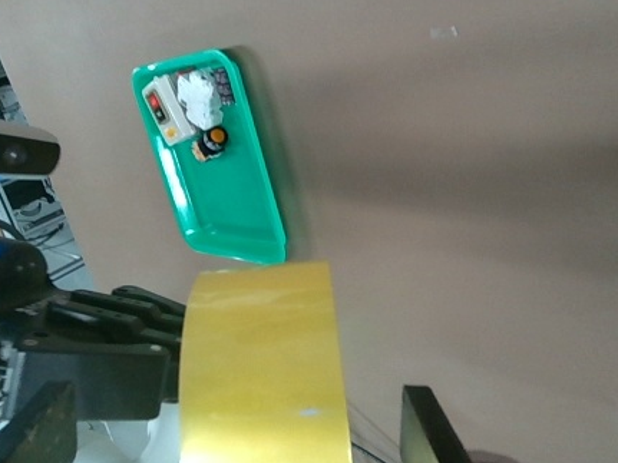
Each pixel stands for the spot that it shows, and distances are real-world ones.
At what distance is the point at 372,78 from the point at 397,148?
0.281ft

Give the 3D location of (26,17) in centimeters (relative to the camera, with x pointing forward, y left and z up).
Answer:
(109.1, 58.7, 44.3)

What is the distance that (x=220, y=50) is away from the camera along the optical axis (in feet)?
2.360

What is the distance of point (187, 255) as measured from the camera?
1.087m

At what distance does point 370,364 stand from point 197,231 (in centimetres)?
37.8

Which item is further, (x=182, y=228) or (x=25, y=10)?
(x=25, y=10)

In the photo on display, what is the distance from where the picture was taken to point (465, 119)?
571 millimetres

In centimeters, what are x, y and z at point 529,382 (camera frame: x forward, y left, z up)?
(67.7, -25.9, -17.6)

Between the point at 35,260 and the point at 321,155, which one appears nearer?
the point at 35,260

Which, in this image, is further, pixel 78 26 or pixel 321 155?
pixel 78 26

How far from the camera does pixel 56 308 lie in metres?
0.233

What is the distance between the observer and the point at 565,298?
1.949 ft

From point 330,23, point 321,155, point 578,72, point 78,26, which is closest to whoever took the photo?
point 578,72

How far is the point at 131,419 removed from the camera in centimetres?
20.9

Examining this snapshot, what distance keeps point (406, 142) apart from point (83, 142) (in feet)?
2.665

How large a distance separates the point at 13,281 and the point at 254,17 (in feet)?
1.810

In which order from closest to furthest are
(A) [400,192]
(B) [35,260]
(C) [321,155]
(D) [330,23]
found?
1. (B) [35,260]
2. (D) [330,23]
3. (A) [400,192]
4. (C) [321,155]

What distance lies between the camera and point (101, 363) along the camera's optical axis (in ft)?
0.656

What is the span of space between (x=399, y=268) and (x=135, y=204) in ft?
2.082

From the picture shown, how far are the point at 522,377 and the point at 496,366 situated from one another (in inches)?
1.23

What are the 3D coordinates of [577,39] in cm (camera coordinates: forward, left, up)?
(47.0, -22.7, 16.3)

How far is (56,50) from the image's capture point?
107.0 centimetres

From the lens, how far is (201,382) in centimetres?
17.8
